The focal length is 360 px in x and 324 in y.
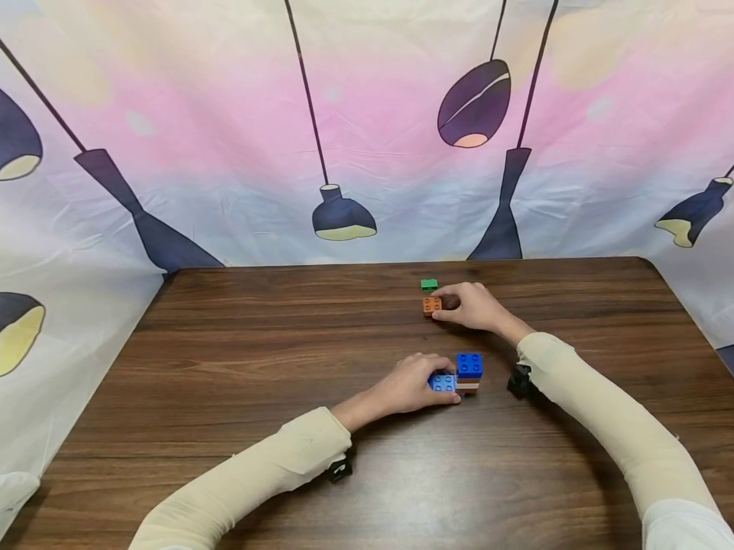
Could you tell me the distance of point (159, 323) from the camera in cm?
70.5

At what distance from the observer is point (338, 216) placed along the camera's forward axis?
633 mm

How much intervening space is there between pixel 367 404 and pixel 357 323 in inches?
8.27

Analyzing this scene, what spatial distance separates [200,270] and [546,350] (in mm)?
691

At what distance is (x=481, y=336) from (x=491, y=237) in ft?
0.71

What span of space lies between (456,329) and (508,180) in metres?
0.29

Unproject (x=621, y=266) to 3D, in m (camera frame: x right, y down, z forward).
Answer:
(0.518, -0.019, 0.675)

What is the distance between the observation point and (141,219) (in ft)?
2.12

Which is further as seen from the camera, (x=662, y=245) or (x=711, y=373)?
(x=662, y=245)

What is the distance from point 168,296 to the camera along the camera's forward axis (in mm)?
748

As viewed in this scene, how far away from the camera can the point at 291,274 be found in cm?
76.9

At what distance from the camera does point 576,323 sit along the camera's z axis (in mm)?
595

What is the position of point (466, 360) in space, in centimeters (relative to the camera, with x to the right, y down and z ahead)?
(13.4, 12.8, 47.3)

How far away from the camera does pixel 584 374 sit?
41.5 cm

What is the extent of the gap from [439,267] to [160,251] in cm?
53.4

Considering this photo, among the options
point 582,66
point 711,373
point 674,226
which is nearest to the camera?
point 582,66

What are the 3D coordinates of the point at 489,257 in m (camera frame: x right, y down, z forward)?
(0.259, -0.041, 0.734)

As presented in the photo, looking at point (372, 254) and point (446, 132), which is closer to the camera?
point (446, 132)

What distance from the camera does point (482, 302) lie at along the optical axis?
0.55 metres

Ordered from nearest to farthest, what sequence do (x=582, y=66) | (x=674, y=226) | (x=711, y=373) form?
1. (x=582, y=66)
2. (x=711, y=373)
3. (x=674, y=226)

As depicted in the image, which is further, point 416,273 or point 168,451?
point 416,273

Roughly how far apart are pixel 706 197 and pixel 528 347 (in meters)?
0.40

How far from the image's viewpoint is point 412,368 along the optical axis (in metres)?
0.50
